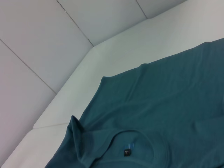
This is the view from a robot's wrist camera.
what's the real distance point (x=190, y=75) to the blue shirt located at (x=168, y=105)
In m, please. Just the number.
0.089
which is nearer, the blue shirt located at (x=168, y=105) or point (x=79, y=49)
blue shirt located at (x=168, y=105)
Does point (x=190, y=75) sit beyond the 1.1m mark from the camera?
no
